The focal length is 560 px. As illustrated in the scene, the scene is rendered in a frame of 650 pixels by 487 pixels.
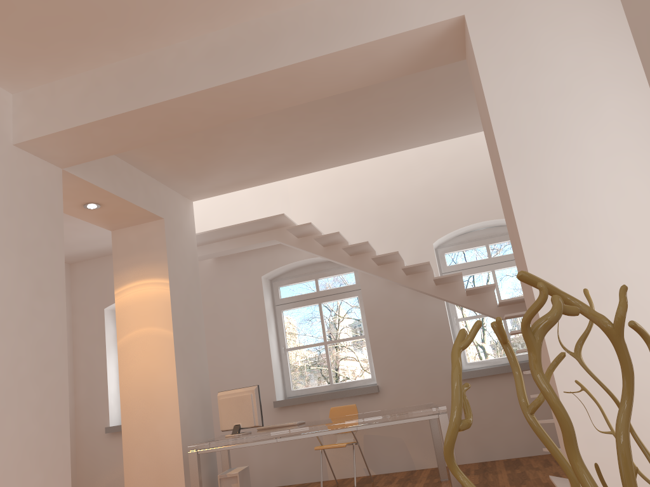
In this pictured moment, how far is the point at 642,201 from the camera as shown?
282 cm

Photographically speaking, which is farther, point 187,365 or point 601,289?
point 187,365

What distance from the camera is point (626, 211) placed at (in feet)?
9.28

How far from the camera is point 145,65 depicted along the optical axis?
3.80 metres

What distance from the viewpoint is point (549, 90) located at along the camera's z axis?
3.06m

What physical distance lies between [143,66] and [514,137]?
8.08 feet

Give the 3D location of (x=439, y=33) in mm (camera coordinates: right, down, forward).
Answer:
(699, -1280, 3433)

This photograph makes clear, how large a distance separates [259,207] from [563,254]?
5347 mm

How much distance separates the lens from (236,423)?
5278 mm

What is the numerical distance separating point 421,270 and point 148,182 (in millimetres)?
3037

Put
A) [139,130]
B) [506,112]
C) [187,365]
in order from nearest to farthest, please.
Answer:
1. [506,112]
2. [139,130]
3. [187,365]

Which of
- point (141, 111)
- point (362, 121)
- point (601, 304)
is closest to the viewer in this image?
point (601, 304)

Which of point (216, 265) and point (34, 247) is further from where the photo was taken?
point (216, 265)

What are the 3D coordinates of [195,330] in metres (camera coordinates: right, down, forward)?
(-1.39, 0.93, 6.02)

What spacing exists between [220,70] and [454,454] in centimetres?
351

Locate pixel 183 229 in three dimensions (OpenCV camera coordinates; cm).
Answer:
(-157, -16, 624)

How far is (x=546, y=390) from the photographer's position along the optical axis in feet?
1.99

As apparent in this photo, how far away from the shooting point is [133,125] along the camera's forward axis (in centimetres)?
395

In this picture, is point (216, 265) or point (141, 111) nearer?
point (141, 111)

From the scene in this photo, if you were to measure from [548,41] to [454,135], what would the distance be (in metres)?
2.79

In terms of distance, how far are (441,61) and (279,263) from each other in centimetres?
427

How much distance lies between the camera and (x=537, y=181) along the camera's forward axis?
2.97 meters

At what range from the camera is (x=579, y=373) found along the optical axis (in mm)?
2726
